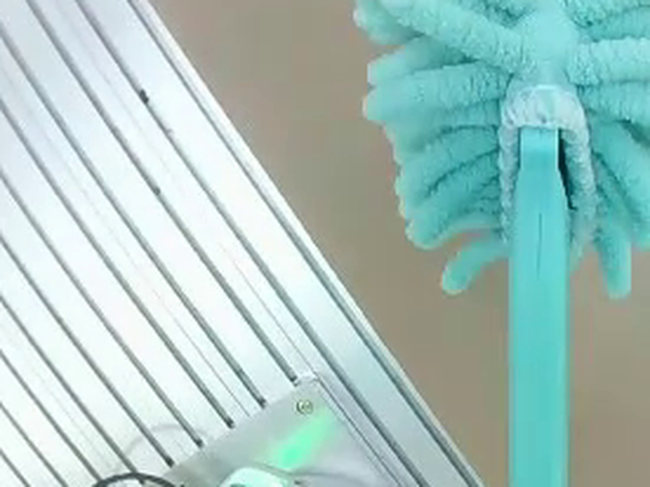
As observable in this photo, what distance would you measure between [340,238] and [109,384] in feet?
0.898

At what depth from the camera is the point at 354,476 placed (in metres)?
0.578

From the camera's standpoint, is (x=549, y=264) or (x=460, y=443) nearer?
(x=549, y=264)

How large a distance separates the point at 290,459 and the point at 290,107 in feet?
0.913

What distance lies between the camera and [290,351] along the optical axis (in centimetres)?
57.4

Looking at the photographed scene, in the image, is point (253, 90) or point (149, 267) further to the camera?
point (149, 267)

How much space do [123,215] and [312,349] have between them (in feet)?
0.516

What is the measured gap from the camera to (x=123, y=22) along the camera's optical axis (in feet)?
1.801

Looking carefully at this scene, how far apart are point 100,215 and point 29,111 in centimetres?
8.9

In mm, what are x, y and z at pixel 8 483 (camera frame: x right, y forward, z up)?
(-261, 646, -186)

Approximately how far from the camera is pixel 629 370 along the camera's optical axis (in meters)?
0.401

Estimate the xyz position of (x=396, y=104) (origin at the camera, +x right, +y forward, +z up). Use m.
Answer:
(0.012, 0.146, 0.024)

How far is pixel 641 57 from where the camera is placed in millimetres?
127

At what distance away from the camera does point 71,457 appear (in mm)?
632

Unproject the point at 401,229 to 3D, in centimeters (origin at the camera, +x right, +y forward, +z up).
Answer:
(3.6, 41.0, 0.7)

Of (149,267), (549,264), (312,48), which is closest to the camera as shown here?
(549,264)

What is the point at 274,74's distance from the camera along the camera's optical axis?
0.408 metres

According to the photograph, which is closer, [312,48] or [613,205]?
[613,205]

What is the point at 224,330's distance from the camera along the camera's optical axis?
1.902 ft

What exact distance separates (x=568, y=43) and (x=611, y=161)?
0.070 feet

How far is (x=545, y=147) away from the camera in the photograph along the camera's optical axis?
12.8cm

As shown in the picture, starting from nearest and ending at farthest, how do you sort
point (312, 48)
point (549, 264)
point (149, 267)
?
point (549, 264)
point (312, 48)
point (149, 267)

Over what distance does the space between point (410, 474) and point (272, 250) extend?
0.584 ft
